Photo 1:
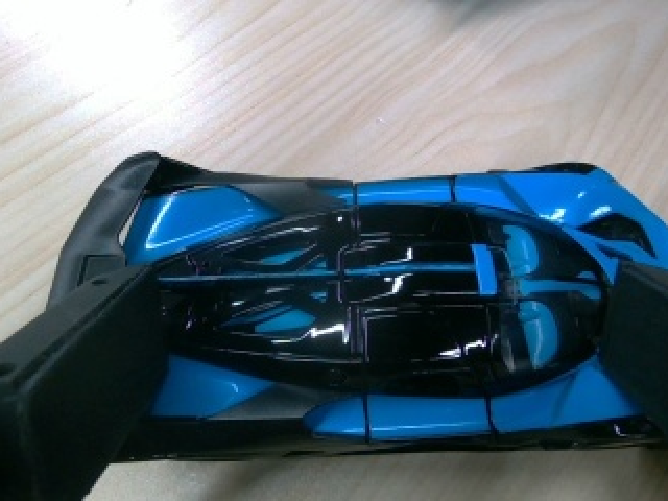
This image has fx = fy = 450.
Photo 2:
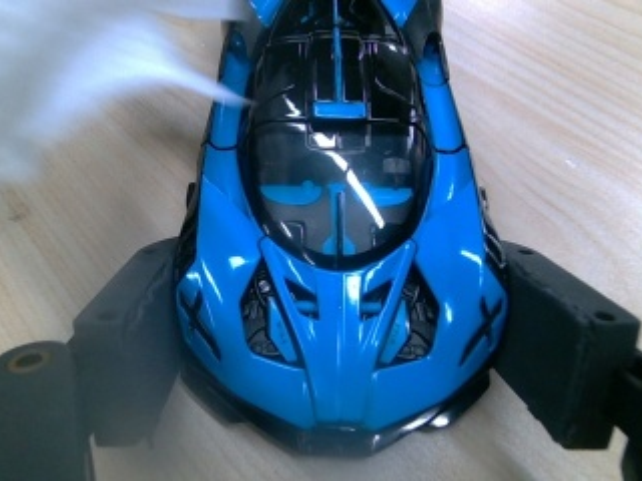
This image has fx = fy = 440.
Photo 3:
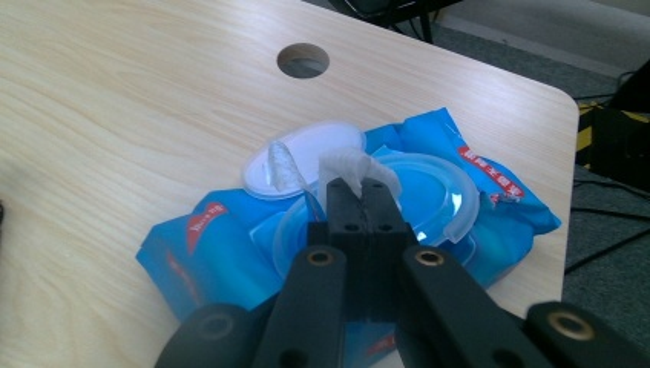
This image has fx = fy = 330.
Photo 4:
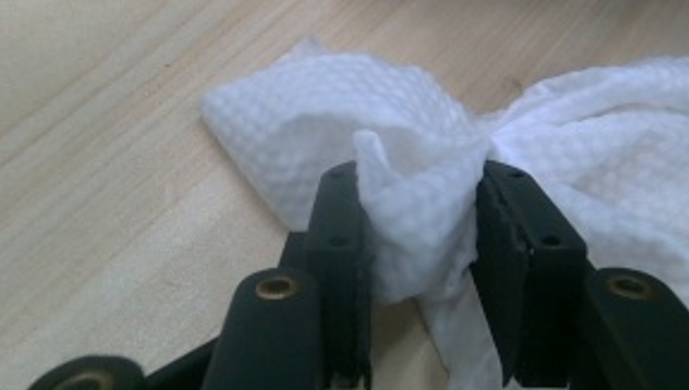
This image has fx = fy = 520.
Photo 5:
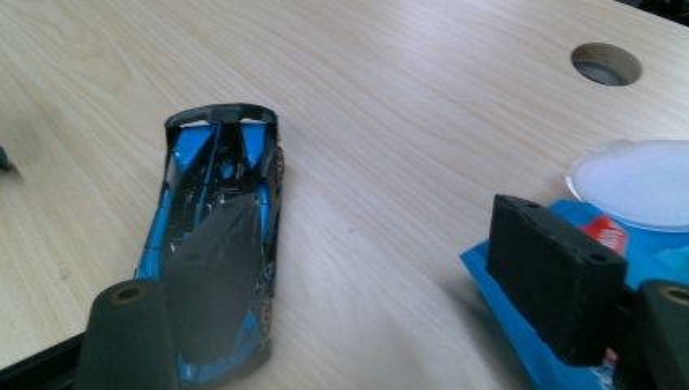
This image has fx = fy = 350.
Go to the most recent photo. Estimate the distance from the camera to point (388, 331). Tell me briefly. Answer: From the lens, point (388, 331) is about 175 mm away.
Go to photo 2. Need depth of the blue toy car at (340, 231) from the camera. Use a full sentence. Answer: The estimated depth of the blue toy car at (340, 231) from the camera is 80 mm.
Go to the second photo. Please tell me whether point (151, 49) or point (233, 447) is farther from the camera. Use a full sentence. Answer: Between point (233, 447) and point (151, 49), the one that lies farther from the camera is point (151, 49).
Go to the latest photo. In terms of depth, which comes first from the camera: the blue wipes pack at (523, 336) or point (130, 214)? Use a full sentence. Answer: Between the blue wipes pack at (523, 336) and point (130, 214), the one more in the foreground is the blue wipes pack at (523, 336).
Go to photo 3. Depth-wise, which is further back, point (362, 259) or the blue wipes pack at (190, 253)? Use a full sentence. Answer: As for point (362, 259) and the blue wipes pack at (190, 253), the farther away is the blue wipes pack at (190, 253).
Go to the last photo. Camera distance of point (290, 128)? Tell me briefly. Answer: Point (290, 128) lies at roughly 245 mm from the camera.
